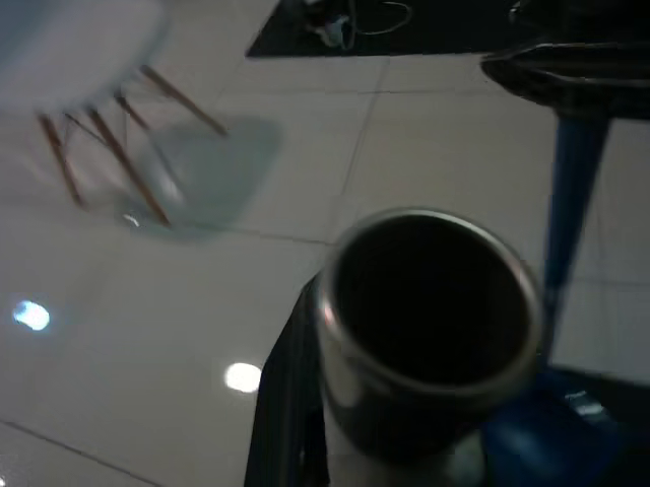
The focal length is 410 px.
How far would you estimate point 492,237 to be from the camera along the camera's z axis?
0.219ft

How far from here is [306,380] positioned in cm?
6.5

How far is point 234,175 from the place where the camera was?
90.3 centimetres

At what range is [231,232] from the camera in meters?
0.829

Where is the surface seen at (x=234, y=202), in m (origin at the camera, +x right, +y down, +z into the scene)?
(-0.200, -0.097, 0.864)

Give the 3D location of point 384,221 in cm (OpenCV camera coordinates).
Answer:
(1.0, -0.5, 7.0)

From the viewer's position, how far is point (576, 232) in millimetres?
190

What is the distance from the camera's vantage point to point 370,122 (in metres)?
0.908

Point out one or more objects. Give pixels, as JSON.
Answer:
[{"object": "silver tube", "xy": [427, 325]}]

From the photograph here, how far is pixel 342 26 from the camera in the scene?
1.065 metres

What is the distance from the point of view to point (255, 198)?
33.85 inches
